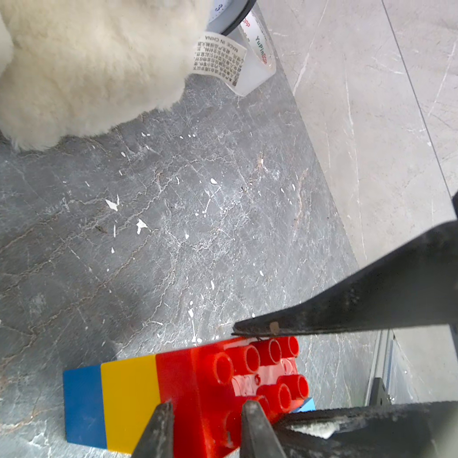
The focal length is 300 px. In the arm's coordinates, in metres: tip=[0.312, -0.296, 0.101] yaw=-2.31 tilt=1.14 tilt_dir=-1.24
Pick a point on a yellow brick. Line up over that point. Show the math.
Yellow brick: pixel (128, 377)
Spot straight below the gripper: (206, 422)
Error right in the picture ≈ -0.009 m
Error up in the picture ≈ 0.014 m
Picture right, in the arm's axes = (cos(yaw), sin(yaw)) = (cos(-2.31), sin(-2.31)) = (-0.674, -0.739)
Picture up, in the arm's axes = (-sin(yaw), cos(yaw)) = (0.739, -0.674)
Move = error right × picture right + error up × picture up = -0.009 × (-0.674, -0.739) + 0.014 × (0.739, -0.674) = (0.016, -0.003) m
Target = tip + move = (0.312, -0.296) + (0.016, -0.003) = (0.328, -0.299) m
Distance to move = √(0.016² + (-0.003)²) = 0.016 m
Lined up before the move (within 0.02 m)? 0.016 < 0.02, so yes
